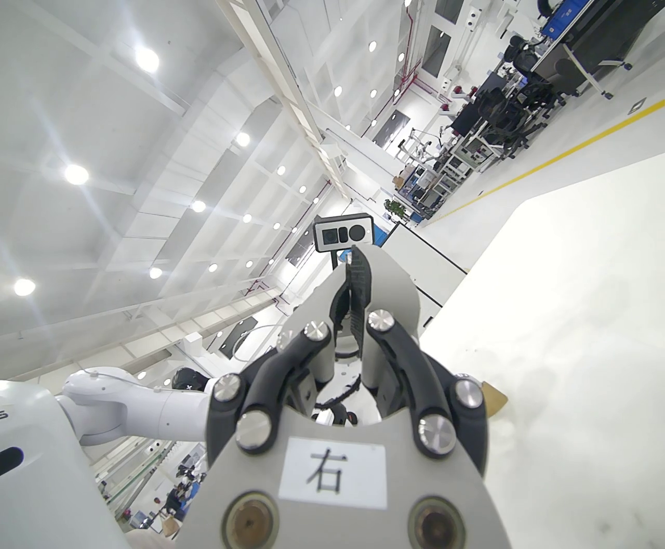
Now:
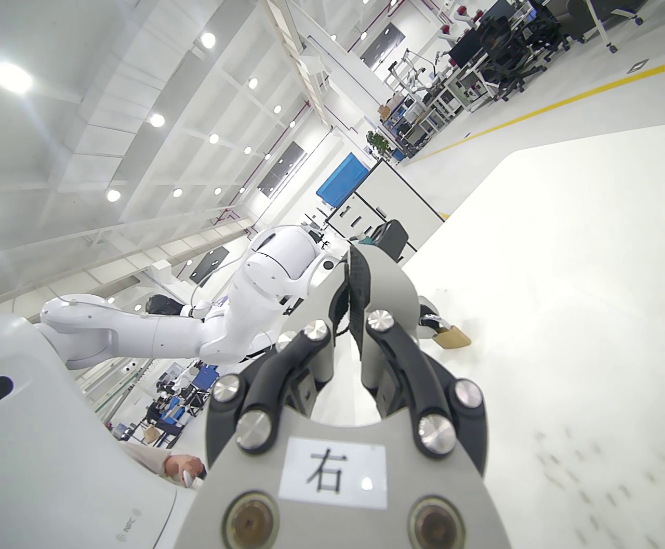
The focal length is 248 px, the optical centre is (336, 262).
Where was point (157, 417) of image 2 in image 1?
[176, 507]
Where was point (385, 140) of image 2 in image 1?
[402, 206]
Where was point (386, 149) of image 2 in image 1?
[404, 214]
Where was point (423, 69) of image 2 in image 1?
[429, 143]
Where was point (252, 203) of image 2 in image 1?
[280, 273]
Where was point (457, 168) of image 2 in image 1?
[478, 224]
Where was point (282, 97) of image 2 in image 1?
[307, 179]
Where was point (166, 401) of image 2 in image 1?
[185, 487]
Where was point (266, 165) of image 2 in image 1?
[293, 237]
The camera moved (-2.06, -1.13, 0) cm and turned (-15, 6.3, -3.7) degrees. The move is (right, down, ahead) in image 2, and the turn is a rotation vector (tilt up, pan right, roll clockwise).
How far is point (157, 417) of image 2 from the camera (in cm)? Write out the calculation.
Match in image 1: (176, 507)
Lens distortion: too large to triangulate
Estimated depth ≈ 464.0 cm
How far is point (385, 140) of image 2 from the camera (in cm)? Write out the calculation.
Match in image 1: (402, 206)
Lens distortion: small
Corrected for the turn = (402, 206) rotated by (15, -6.3, 3.7) degrees = (384, 138)
Disparity in y = 138 − 140 = -2 px, too small to triangulate
Estimated depth ≈ 596.9 cm
